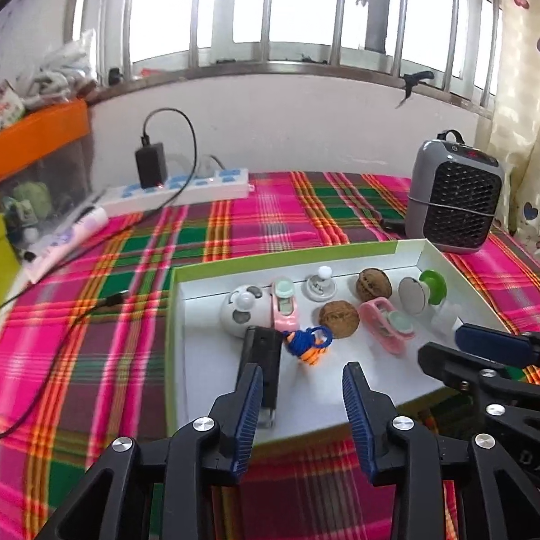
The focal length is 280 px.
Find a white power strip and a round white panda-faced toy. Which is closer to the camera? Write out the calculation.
White power strip: at (227, 185), depth ≈ 36.5 cm
Round white panda-faced toy: at (247, 305), depth ≈ 19.9 cm
Comparison: 19.9 < 36.5
Closer to the camera: round white panda-faced toy
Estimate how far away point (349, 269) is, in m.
0.255
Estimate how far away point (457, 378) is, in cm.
11.3
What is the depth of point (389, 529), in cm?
11.0
